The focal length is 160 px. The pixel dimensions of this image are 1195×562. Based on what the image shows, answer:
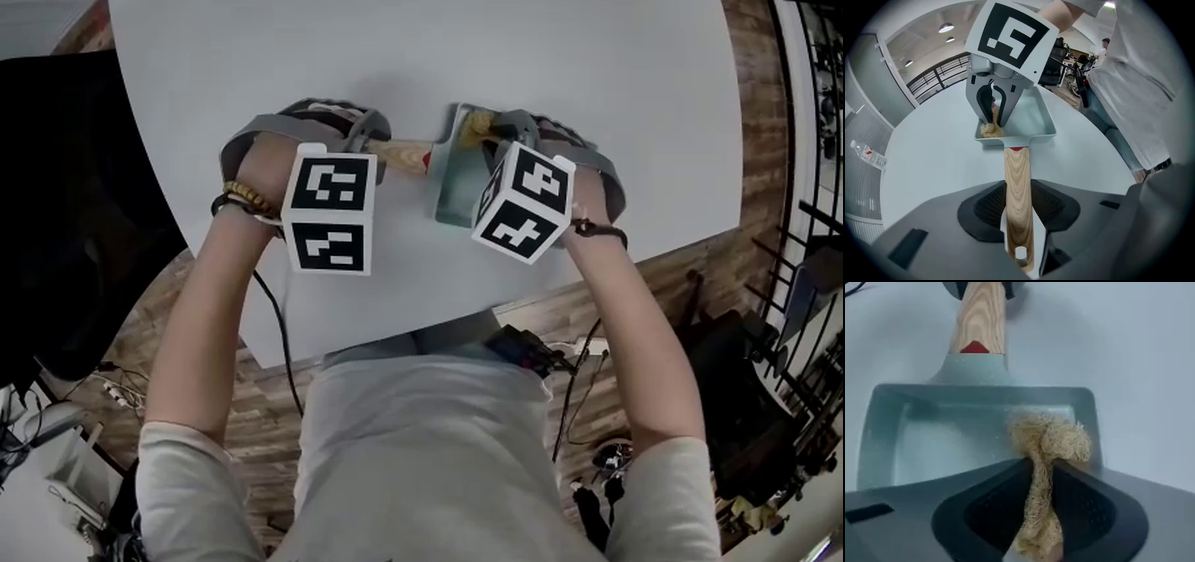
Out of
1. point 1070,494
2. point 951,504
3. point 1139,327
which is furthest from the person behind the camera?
point 1139,327

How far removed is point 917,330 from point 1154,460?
10.23 inches

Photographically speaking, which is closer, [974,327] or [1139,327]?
[974,327]

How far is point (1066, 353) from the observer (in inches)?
5.20

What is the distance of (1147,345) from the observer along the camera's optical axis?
12.8cm

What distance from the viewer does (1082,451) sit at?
113 millimetres

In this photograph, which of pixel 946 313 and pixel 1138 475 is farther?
pixel 946 313

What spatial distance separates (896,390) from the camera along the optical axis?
10.7 centimetres

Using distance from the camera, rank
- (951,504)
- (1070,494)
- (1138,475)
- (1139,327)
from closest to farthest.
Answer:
1. (951,504)
2. (1070,494)
3. (1138,475)
4. (1139,327)

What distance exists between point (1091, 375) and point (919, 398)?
0.467 ft

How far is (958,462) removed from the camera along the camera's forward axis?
0.120m

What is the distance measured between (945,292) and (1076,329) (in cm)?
16.6

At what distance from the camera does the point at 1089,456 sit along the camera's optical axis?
0.371 ft

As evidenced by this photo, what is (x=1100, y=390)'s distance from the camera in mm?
124

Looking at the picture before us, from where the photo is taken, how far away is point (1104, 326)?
0.441 ft

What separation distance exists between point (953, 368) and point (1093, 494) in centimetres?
10.3

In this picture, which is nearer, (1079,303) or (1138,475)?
(1138,475)

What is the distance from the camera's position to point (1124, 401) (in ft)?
0.397

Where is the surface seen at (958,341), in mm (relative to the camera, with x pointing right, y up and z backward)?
(-42, 50, -97)

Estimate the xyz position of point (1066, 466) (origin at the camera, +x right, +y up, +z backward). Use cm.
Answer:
(2.7, -2.8, -9.8)

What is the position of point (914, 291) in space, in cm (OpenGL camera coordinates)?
(-15.2, 16.4, -16.0)

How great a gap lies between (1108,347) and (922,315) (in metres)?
0.208

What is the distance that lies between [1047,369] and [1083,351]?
40 millimetres
